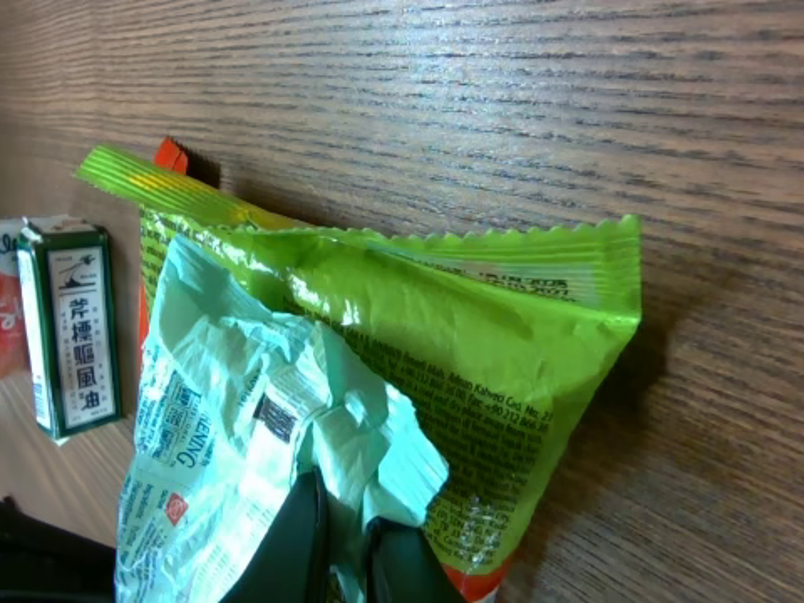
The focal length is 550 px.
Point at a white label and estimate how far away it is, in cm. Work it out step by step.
Location: (76, 267)
Edge pixels: (73, 250), (91, 421)
Size in pixels = √((91 - 73)² + (421 - 250)²) = 172 px
True size ≈ 8.2 cm
Distance from the camera = focal length × true size / size in pixels = 550 × 8.2 / 172 = 26.2 cm
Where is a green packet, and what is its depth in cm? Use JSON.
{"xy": [496, 334], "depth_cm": 9.1}
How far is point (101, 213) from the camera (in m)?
0.25
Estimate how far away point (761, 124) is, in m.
0.08
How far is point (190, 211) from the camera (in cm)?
13.7
